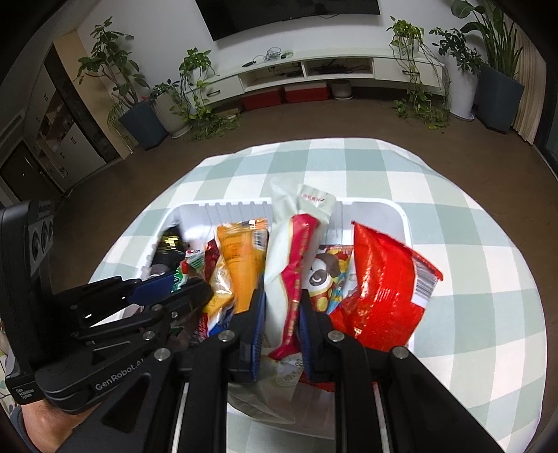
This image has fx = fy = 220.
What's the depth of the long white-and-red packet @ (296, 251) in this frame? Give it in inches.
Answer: 4.2 inches.
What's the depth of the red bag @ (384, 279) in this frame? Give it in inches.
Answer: 4.3 inches.
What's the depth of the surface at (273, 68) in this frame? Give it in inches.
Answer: 51.3 inches.
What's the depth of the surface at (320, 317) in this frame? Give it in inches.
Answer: 3.5 inches.
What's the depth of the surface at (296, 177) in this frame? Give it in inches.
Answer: 10.4 inches.
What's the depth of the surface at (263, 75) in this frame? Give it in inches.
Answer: 53.3 inches.
